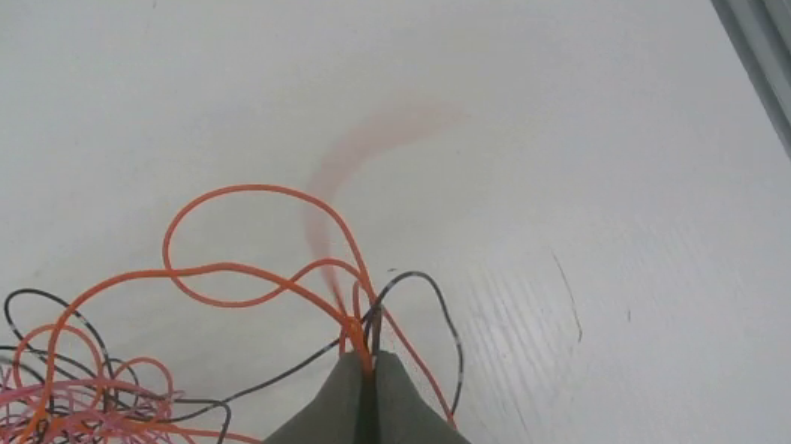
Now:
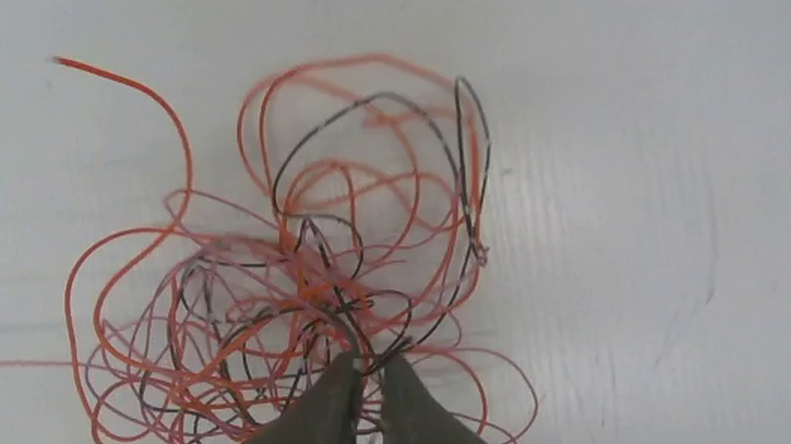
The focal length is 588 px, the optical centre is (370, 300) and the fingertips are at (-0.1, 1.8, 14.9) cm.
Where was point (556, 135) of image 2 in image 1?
[414, 236]
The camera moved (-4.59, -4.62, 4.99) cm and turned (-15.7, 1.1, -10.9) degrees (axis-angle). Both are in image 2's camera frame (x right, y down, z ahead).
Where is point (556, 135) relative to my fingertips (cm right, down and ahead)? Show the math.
Match in image 1: (414, 236)
Lens distortion: small
Without the rotation = (414, 236) rotated by (15.7, -1.1, 10.9) degrees = (433, 74)
Parallax in x = 433 - 556 = -123 px
Pixels from centre = 433 - 370 = 63 px
Depth = (focal length × move right - pixels from centre × move ahead) / parallax = (588 × (-4.59) - 63 × 4.99) / (-123) = (-2698.92 - 314.37) / (-123) = -3013.29 / (-123) = 24.5 cm
Right of the camera = (x - centre x) × depth / focal length = (556 - 370) × 24.5 / 588 = 7.8 cm
Down from the camera = (y - centre y) × depth / focal length = (135 - 300) × 24.5 / 588 = -6.9 cm
From the fingertips = (right, down, depth) - fingertips = (7.8, -6.9, 24.5) - (-0.1, 1.8, 14.9) = (7.9, -8.7, 9.6) cm
If I closed now, would that point be between the fingertips? no
